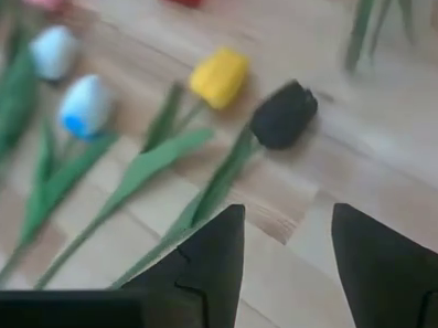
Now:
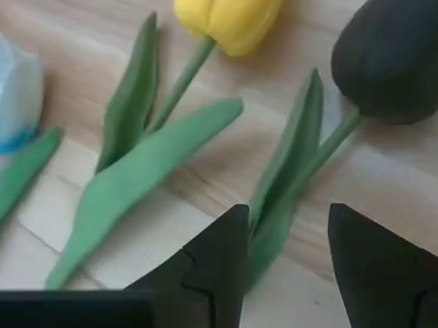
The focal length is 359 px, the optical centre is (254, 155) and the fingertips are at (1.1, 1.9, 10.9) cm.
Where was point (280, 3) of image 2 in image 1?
[240, 86]
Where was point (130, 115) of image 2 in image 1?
[159, 129]
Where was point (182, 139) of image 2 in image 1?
[184, 143]
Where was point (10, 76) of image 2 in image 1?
[101, 101]
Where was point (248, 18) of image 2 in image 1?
[223, 92]
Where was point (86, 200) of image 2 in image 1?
[129, 169]
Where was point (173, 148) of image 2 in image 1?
[179, 147]
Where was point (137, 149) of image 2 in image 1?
[160, 146]
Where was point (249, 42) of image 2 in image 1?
[222, 102]
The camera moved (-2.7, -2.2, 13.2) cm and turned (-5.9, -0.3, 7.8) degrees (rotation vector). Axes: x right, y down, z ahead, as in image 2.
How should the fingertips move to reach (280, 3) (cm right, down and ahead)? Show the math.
Same point in image 1: (240, 86)
Lens distortion: small
Corrected for the turn = (240, 86) rotated by (5.9, 0.3, -7.8) degrees = (230, 49)
Disparity in x = 230 - 280 = -50 px
Pixels from centre = 230 - 254 = -24 px
Depth = (focal length * move right - pixels from centre * move ahead) / disparity = (359 * (-2.7) - (-24) * 13.2) / (-50) = (-969.3 - (-316.8)) / (-50) = -652.5 / (-50) = 13.1 cm
Right of the camera = (x - centre x) * depth / focal length = (280 - 254) * 13.1 / 359 = 0.9 cm
Down from the camera = (y - centre y) * depth / focal length = (3 - 155) * 13.1 / 359 = -5.5 cm
Offset = (right, down, depth) - fingertips = (0.9, -5.5, 13.1) - (1.1, 1.9, 10.9) = (-0.2, -7.4, 2.2) cm
If I closed now, would that point be between the fingertips? no
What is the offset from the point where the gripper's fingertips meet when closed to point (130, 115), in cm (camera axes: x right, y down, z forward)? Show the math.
Same point in image 1: (159, 129)
Lens distortion: small
Corrected for the turn = (159, 129) rotated by (5.9, 0.3, -7.8) degrees = (155, 105)
Disparity in x = 155 - 130 = 25 px
Pixels from centre = 155 - 254 = -99 px
Depth = (focal length * move right - pixels from centre * move ahead) / disparity = (359 * (-2.7) - (-99) * 13.2) / 25 = (-969.3 - (-1306.8)) / 25 = 337.5 / 25 = 13.5 cm
Right of the camera = (x - centre x) * depth / focal length = (130 - 254) * 13.5 / 359 = -4.7 cm
Down from the camera = (y - centre y) * depth / focal length = (115 - 155) * 13.5 / 359 = -1.5 cm
Offset = (right, down, depth) - fingertips = (-4.7, -1.5, 13.5) - (1.1, 1.9, 10.9) = (-5.8, -3.4, 2.6) cm
If I closed now, would that point be between the fingertips? no
